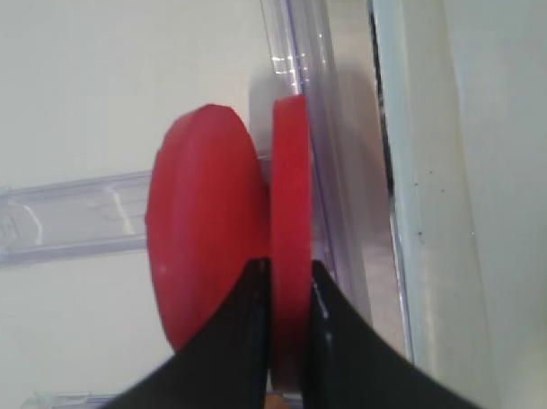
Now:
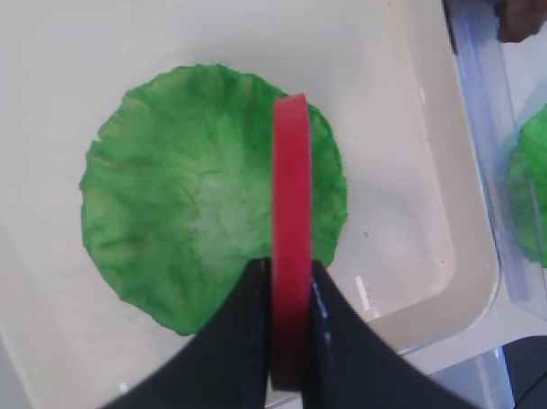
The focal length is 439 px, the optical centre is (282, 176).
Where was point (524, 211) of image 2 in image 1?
out of view
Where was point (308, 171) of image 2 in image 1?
moved
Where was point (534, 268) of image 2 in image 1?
out of view
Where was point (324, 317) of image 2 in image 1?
on the gripper
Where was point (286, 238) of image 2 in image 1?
moved
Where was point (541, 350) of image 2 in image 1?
out of view
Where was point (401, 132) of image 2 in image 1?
out of view
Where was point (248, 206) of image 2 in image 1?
out of view
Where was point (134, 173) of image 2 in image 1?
out of view
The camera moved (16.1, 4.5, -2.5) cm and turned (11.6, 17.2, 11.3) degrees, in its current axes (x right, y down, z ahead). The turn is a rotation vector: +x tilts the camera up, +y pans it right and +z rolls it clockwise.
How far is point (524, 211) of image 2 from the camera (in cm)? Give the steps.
Same point in image 1: out of view, so can't triangulate
Depth by eye ≈ 24.0 cm
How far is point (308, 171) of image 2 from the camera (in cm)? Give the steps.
Same point in image 1: it moved, so can't triangulate
Depth by eye ≈ 9.4 cm
